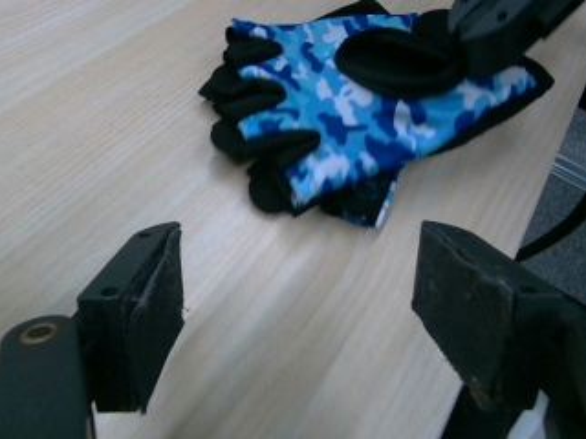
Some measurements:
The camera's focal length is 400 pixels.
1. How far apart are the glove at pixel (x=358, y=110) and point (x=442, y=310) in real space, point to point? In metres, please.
0.087 metres
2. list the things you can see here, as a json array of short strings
["blue camo fingerless glove", "light wood-grain tabletop", "black gripper jaws", "black mechanical part at the top right", "black cable", "grey floor"]
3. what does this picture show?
it shows a gripper's view of a blue camo fingerless glove lying on a light wood-grain table.
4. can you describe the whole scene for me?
a blue camo and black fingerless glove lies on a light wood-grain table, with a black mechanical part reaching in over it from the top right. two black gripper jaws stick into view from the lower left and lower right. past the table's edge on the right there's a bit of grey floor and a black cable.
